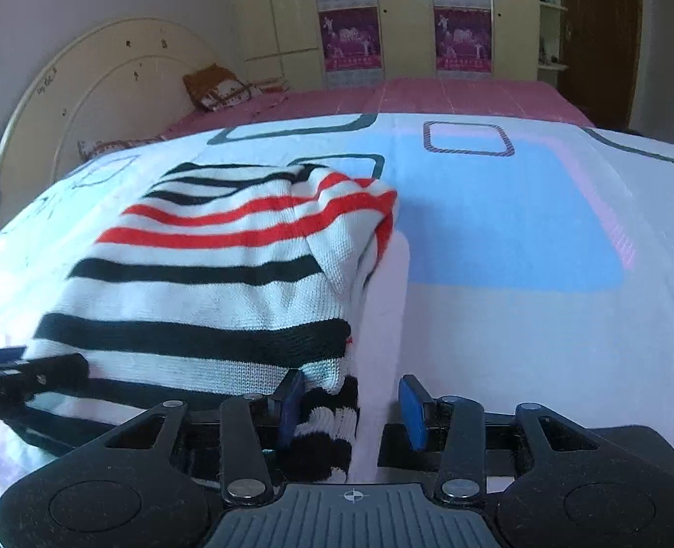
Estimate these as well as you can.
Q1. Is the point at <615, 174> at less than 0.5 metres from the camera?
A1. Yes

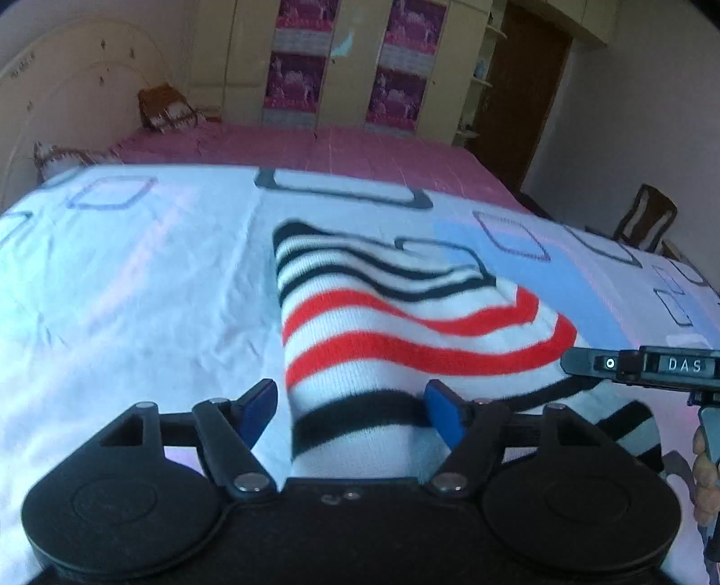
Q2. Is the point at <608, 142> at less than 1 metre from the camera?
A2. No

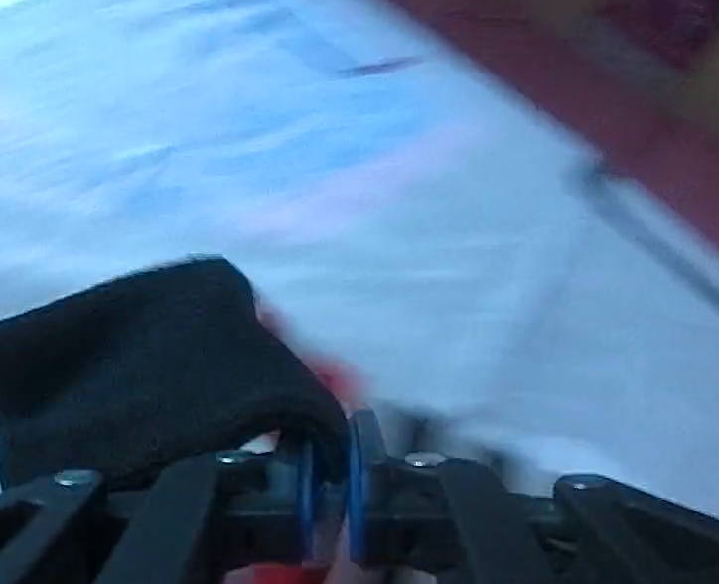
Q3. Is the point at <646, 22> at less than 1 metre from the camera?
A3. No

